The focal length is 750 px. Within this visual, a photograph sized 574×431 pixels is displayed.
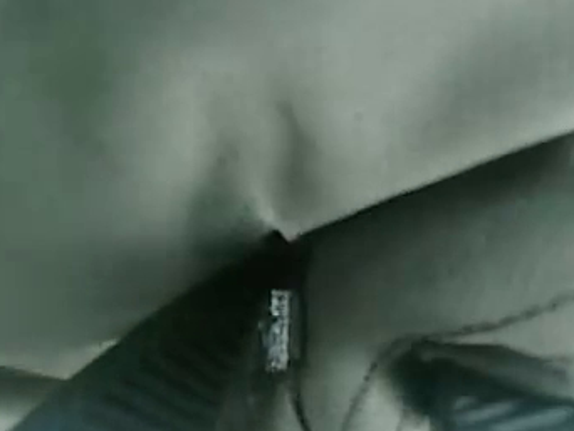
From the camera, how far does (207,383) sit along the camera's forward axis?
99 mm

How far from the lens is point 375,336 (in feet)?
0.368

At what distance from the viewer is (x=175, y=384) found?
0.099 m

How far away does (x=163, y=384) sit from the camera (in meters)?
0.099

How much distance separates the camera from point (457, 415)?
0.297 ft

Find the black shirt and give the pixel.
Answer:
(292, 2)

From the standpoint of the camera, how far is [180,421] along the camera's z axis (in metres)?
0.093

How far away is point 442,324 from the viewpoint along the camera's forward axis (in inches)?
4.13

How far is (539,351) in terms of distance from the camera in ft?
0.325
